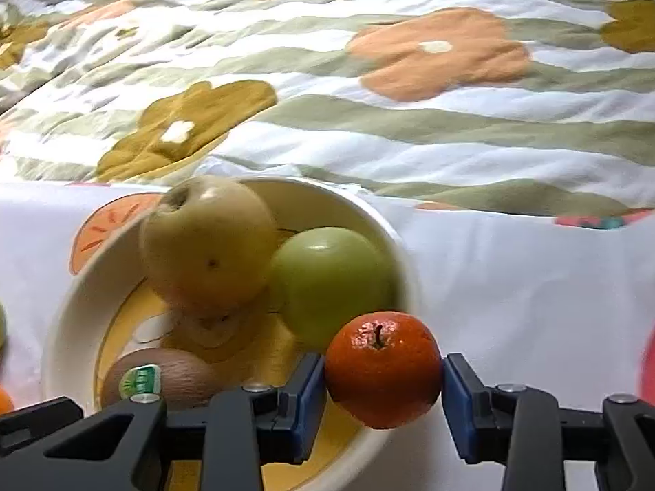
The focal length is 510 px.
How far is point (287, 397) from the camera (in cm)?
10.6
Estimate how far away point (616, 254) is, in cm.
25.5
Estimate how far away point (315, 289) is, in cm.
21.8
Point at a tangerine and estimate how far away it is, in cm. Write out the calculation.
Location: (382, 366)
Edges: (383, 311), (383, 428)
Span in the image = 428 - 311 = 117 px
Real span ≈ 3.1 cm
Depth = focal length * real span / span in the image = 510 * 3.1 / 117 = 13.5 cm
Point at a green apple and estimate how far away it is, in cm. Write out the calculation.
Location: (329, 276)
Edges: (279, 312), (376, 248)
Span in the image = sqrt((376 - 279)^2 + (312 - 248)^2) = 116 px
Real span ≈ 5.2 cm
Depth = focal length * real span / span in the image = 510 * 5.2 / 116 = 22.9 cm
